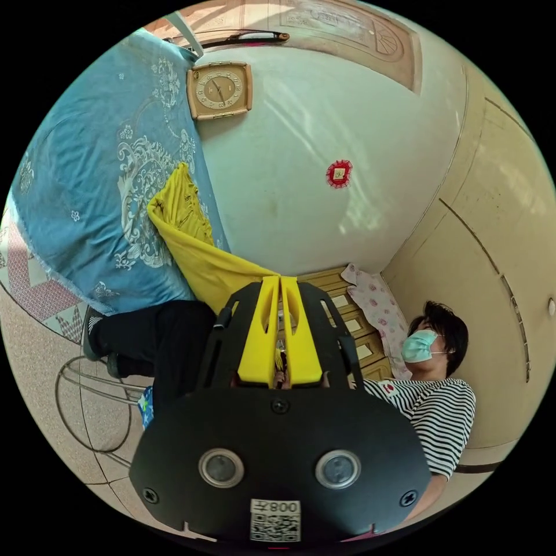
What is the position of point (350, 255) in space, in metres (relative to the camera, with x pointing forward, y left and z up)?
(2.749, -1.280, 0.485)

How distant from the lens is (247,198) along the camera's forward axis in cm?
150.8

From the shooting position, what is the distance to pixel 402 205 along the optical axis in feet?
6.39

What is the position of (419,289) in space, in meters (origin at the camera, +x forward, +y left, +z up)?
(2.565, -2.830, -0.145)

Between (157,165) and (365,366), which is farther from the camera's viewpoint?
(365,366)

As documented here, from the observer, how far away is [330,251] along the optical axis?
2537 millimetres

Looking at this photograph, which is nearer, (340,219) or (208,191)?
(208,191)

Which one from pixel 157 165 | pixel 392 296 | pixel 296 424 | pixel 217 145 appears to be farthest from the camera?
pixel 392 296

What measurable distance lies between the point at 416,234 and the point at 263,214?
2.97 meters

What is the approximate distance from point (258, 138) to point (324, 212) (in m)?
1.17

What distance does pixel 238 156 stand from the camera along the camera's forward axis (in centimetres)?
113.2

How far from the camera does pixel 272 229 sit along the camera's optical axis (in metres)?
1.93

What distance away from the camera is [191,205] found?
0.75 m

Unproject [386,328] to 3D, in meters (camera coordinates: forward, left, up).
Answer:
(2.198, -1.699, -0.737)

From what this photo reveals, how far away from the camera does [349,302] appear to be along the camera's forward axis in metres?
2.60

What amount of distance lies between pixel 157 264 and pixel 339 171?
1.81m

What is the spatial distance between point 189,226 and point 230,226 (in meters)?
1.09

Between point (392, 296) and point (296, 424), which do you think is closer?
point (296, 424)

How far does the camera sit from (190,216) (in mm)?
730

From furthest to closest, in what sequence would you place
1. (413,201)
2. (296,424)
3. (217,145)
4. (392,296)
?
(392,296) > (413,201) > (217,145) > (296,424)

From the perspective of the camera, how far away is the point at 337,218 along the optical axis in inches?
78.37

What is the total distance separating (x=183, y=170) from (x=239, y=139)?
0.75 meters

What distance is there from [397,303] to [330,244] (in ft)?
7.80
